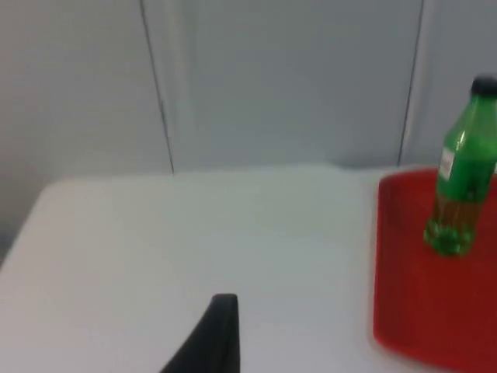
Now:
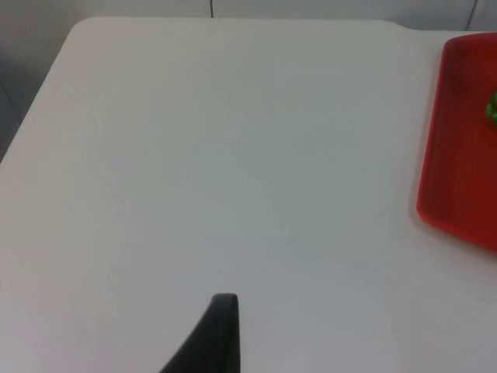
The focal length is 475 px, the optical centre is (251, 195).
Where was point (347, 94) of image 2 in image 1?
[299, 232]
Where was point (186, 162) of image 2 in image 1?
[153, 313]
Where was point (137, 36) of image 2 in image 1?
[105, 194]
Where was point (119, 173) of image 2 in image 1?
[87, 331]
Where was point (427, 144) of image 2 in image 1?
[375, 275]
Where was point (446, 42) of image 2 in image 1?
[381, 177]
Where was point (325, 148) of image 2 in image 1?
[284, 286]
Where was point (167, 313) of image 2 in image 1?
out of view
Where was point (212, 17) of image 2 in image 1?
[173, 173]
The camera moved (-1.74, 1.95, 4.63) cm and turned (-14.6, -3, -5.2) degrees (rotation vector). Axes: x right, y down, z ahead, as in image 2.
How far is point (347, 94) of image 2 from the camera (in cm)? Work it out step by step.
Match in image 1: (299, 232)
Lens distortion: small
Without the rotation = (299, 232) rotated by (14.6, 3, 5.2) degrees = (327, 115)
Disparity in y = 115 - 94 = 21 px
Pixels from centre = 115 - 195 = -80 px
Depth = (focal length * move down - pixels from centre * move ahead) / disparity = (475 * 1.95 - (-80) * 4.63) / 21 = (926.25 - (-370.4)) / 21 = 1296.65 / 21 = 61.7 cm
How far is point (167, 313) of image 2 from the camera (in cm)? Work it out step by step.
Match in image 1: out of view, so can't triangulate
Estimated depth: about 42.1 cm
